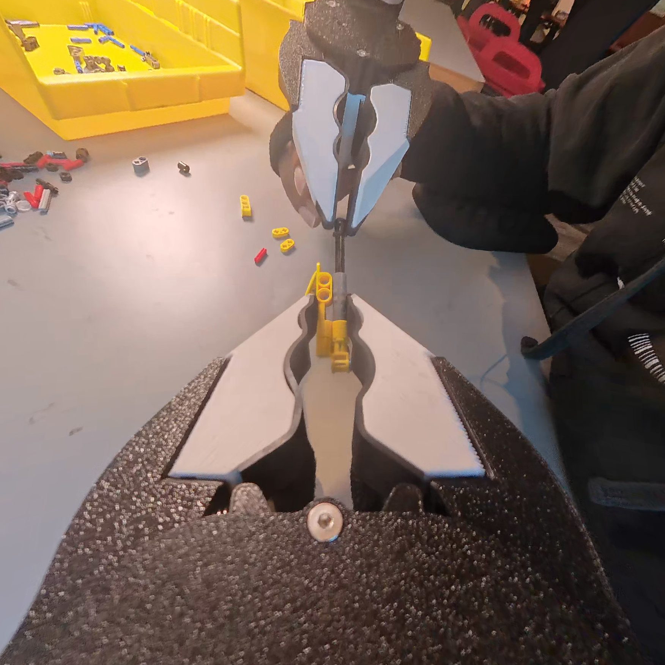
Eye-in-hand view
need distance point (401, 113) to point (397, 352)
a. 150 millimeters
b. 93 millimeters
a
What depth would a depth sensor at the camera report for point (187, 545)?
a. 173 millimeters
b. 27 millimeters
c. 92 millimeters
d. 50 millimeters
d
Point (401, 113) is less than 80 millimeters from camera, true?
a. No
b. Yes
a
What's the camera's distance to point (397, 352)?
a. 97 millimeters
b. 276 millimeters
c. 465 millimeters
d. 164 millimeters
a
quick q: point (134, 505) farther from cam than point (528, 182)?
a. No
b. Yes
a
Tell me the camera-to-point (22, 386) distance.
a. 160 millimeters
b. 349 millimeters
a
